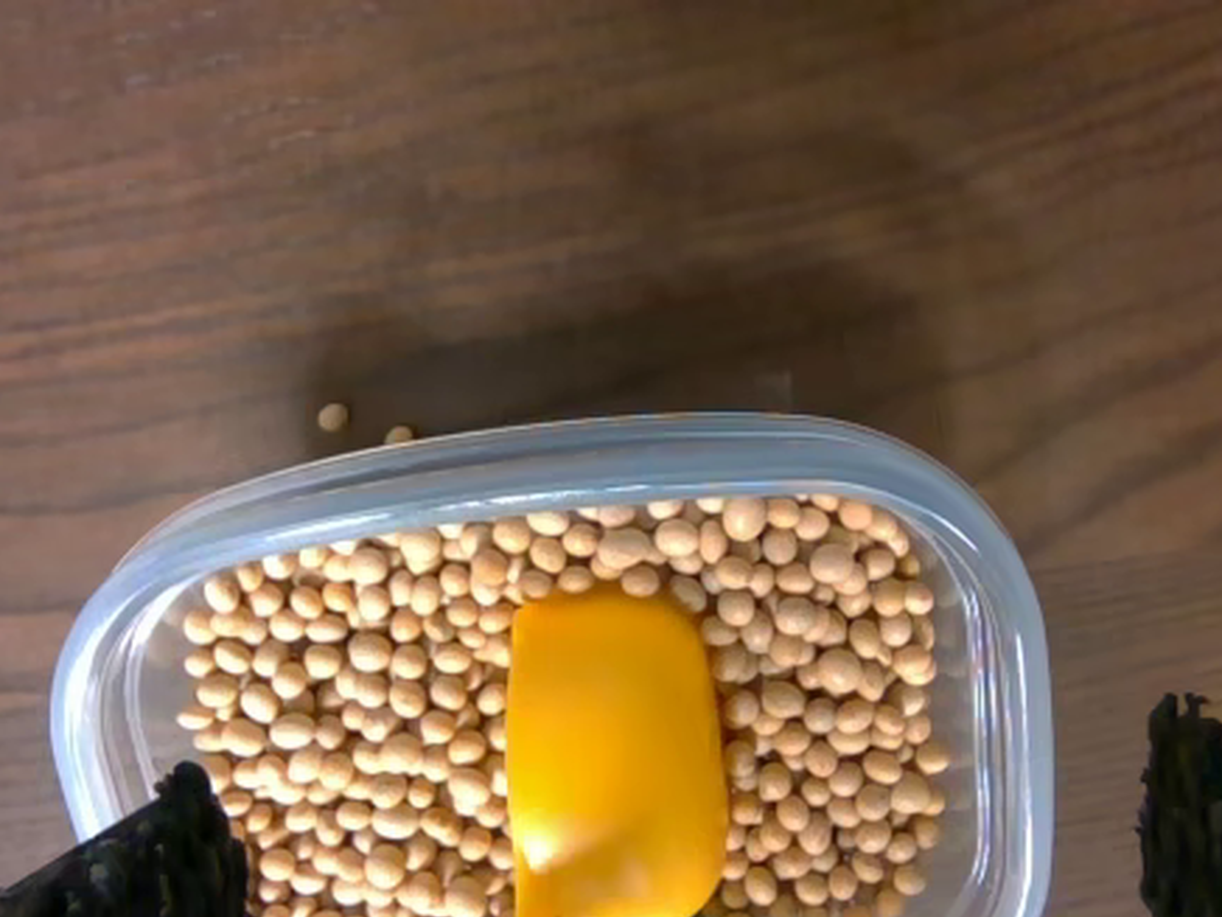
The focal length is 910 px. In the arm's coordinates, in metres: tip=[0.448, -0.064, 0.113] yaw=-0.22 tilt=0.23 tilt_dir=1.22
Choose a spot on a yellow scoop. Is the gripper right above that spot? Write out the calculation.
Yellow scoop: pixel (618, 780)
Where the gripper would land: (646, 631)
Gap right in the picture ≈ -0.005 m
Gap up in the picture ≈ -0.023 m
Picture right, in the arm's axes = (cos(yaw), sin(yaw)) = (cos(-0.22), sin(-0.22)) = (0.976, -0.218)
Picture up, in the arm's axes = (-sin(yaw), cos(yaw)) = (0.218, 0.976)
Move = gap right × picture right + gap up × picture up = -0.005 × (0.976, -0.218) + (-0.023) × (0.218, 0.976) = (-0.010, -0.021) m
Goal = tip + move = (0.448, -0.064) + (-0.010, -0.021) = (0.438, -0.085) m
Distance to move = √((-0.010)² + (-0.021)²) = 0.023 m
Lined up (within 0.02 m)? 0.023 ≥ 0.02, so no
